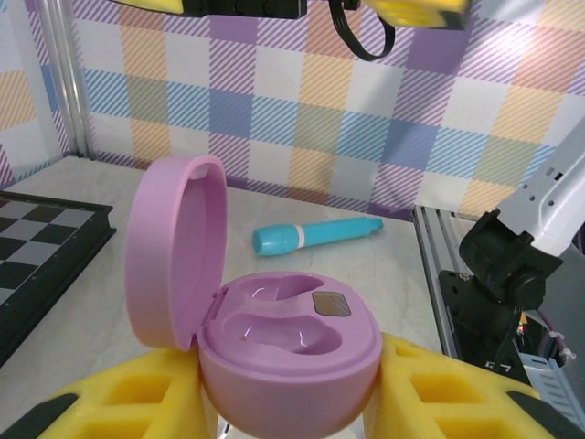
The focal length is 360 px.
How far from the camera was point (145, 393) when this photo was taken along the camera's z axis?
67 millimetres

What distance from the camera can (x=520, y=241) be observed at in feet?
1.168

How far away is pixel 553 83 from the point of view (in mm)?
585

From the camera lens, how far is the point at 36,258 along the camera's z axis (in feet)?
1.359

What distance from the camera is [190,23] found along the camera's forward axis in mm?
641

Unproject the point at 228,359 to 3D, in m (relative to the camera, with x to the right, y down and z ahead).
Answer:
(-0.010, 0.025, 0.063)

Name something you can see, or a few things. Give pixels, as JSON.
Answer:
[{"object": "purple pebble-shaped charging case", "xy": [288, 351]}, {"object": "lid", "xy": [175, 248]}]

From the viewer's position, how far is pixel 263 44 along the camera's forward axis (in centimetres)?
63.8

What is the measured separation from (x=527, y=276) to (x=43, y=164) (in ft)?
2.753

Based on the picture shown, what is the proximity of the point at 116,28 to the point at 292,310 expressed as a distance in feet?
2.542

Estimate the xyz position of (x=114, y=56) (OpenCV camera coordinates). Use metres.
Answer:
(-0.338, -0.322, 0.697)

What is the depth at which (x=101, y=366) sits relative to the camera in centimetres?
35.6

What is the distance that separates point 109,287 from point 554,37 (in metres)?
0.745

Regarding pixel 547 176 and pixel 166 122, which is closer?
pixel 547 176

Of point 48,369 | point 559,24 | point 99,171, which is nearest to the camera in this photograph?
point 48,369

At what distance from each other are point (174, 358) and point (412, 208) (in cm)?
72.9

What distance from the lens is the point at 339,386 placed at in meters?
0.061

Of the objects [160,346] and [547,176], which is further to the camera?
[547,176]
